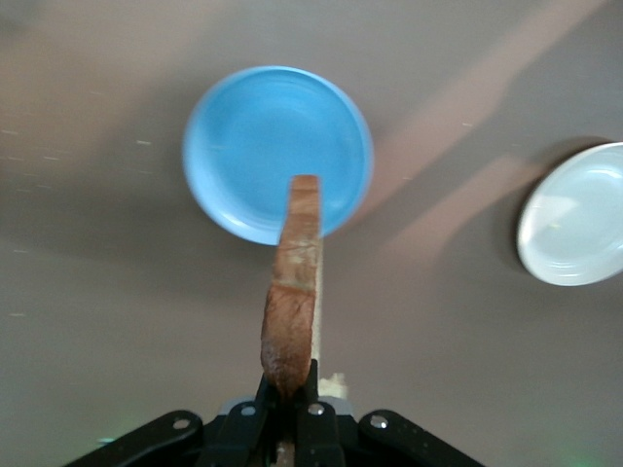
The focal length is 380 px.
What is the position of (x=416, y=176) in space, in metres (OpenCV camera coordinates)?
(0.123, -0.074, 0.458)

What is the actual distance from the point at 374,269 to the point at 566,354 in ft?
1.259

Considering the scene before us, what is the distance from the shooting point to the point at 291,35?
37.9 cm

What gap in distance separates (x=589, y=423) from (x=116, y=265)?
86.7cm

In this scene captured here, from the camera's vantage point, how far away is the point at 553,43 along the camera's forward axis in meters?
0.402

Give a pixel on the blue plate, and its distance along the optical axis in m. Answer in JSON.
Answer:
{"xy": [277, 150], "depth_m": 0.426}

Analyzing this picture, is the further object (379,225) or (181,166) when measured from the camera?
(379,225)

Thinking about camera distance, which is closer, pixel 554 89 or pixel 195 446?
pixel 195 446

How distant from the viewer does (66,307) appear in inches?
19.74

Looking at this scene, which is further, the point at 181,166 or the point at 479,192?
the point at 479,192

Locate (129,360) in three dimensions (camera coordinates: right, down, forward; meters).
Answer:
(-0.272, 0.181, 0.551)

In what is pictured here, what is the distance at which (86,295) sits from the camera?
1.626 ft

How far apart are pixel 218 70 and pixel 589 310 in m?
0.630

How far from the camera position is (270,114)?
1.337 feet

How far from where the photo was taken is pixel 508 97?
1.393 ft

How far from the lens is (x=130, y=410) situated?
59.6 cm

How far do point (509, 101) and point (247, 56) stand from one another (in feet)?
0.968

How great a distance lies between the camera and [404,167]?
0.452 metres
